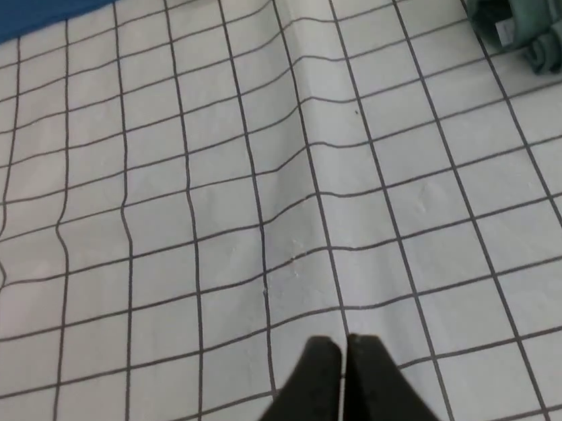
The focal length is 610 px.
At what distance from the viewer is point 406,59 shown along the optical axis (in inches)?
17.56

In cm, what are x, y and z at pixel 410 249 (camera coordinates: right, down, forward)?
(8.2, 2.4, 37.6)

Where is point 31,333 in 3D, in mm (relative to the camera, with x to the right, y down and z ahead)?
(-165, 82, 419)

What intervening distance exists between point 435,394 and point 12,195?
347 mm

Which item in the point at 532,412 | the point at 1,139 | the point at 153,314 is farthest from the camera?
the point at 1,139

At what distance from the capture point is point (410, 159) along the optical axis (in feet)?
1.333

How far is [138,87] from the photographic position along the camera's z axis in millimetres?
507

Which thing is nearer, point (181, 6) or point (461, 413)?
point (461, 413)

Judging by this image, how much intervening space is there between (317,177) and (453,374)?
0.505ft

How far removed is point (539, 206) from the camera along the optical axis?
36.7 cm

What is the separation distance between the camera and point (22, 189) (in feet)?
1.590

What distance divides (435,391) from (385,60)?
0.801 ft

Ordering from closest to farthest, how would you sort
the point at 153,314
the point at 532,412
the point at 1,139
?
1. the point at 532,412
2. the point at 153,314
3. the point at 1,139

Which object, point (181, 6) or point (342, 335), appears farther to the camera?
point (181, 6)

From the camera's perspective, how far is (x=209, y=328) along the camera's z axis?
1.273 ft

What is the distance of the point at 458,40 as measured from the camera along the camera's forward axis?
0.442 meters

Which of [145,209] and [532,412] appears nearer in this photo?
[532,412]

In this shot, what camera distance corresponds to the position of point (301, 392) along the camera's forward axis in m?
0.091

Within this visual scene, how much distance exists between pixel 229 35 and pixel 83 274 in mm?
224

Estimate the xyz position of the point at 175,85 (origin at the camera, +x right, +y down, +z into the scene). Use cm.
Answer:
(-8.4, -9.9, 49.7)

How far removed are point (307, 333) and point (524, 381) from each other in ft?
0.411

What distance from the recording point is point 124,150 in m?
0.479

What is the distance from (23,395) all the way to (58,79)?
266mm
